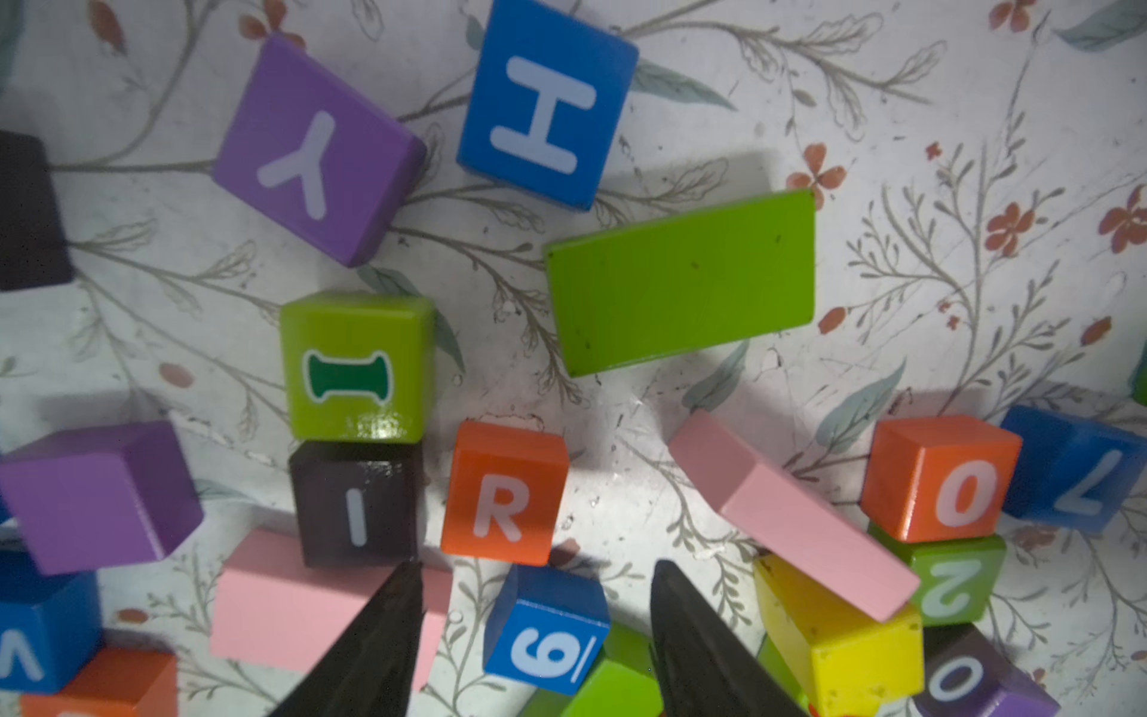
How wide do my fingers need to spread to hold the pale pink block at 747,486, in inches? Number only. 0.7
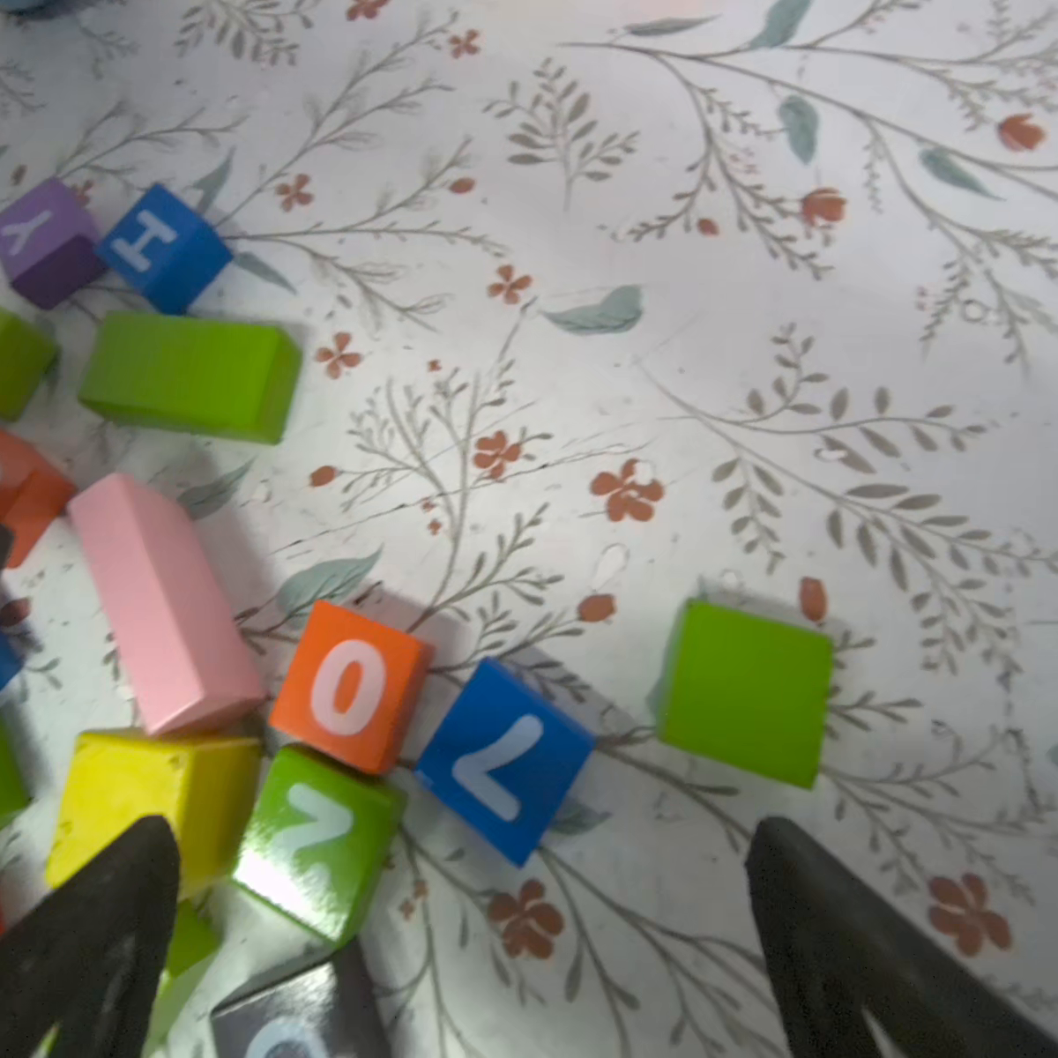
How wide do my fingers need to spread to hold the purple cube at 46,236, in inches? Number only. 1.3
